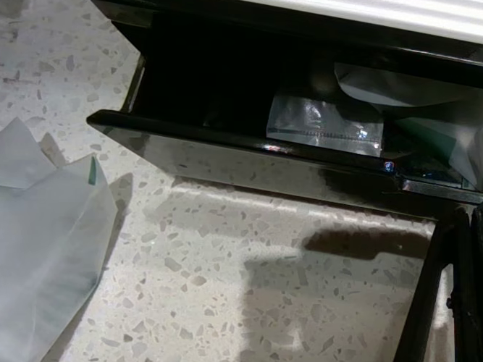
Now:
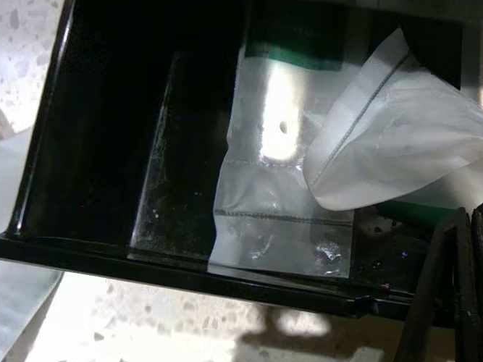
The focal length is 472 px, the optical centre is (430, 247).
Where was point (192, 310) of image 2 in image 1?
[213, 316]
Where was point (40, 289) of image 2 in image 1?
[80, 294]
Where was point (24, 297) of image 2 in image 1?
[67, 301]
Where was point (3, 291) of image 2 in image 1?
[51, 294]
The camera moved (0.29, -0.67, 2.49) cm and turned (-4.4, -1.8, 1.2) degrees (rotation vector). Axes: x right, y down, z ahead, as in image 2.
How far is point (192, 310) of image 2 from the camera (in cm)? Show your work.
Same point in image 1: (213, 316)
Lens distortion: small
Without the rotation = (213, 316) rotated by (4.4, 1.8, -1.2) degrees = (234, 283)
Parallax in x = 234 - 192 = 42 px
Pixels from centre = 234 - 430 = -196 px
Depth = (focal length × move right - pixels from centre × move ahead) / parallax = (472 × 0.29 - (-196) × 2.49) / 42 = (136.88 - (-488.04)) / 42 = 624.92 / 42 = 14.9 cm
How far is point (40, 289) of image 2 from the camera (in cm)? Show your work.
Same point in image 1: (80, 294)
Lens distortion: small
Without the rotation = (80, 294) rotated by (4.4, 1.8, -1.2) degrees = (105, 264)
Parallax in x = 105 - 40 = 65 px
Pixels from centre = 105 - 430 = -325 px
Depth = (focal length × move right - pixels from centre × move ahead) / parallax = (472 × 0.29 - (-325) × 2.49) / 65 = (136.88 - (-809.25)) / 65 = 946.13 / 65 = 14.6 cm
